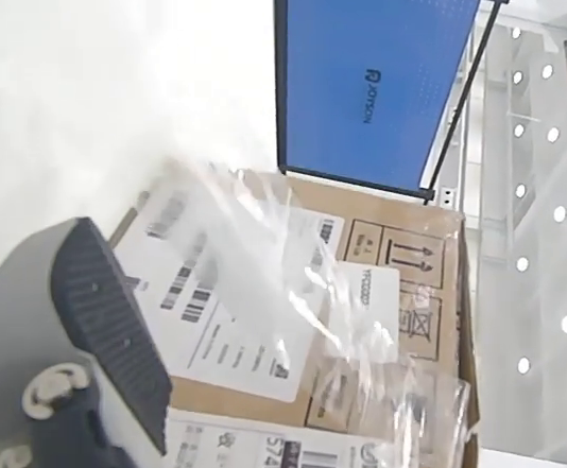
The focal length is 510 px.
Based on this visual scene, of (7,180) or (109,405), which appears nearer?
(109,405)

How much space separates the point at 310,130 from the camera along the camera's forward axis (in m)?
3.153

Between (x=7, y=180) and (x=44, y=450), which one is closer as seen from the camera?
(x=44, y=450)

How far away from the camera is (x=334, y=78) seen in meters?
2.813

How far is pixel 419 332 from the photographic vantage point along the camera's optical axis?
213mm

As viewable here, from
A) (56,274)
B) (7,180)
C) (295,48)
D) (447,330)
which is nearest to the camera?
(56,274)

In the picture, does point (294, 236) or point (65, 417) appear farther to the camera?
point (294, 236)

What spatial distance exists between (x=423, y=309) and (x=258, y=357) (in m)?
0.076

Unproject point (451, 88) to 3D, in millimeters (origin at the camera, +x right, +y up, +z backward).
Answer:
(911, 794, -2654)

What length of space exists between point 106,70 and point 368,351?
0.156 metres

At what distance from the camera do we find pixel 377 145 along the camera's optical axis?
10.178 ft

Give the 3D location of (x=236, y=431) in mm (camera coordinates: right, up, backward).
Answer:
(-16, -69, -181)

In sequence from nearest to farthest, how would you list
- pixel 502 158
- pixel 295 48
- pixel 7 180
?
pixel 7 180
pixel 295 48
pixel 502 158

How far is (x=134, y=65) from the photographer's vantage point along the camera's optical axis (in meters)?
0.231

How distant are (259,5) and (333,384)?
293 mm

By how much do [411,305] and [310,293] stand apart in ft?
0.149

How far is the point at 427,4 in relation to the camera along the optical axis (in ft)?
7.698

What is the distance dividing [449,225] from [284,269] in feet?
0.303

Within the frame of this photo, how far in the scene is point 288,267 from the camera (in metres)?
0.232

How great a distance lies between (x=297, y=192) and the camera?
0.868 feet

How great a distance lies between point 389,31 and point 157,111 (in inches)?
98.97

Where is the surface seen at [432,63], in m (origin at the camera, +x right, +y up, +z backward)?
(0.777, 0.898, -2.564)

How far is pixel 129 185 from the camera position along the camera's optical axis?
0.816ft
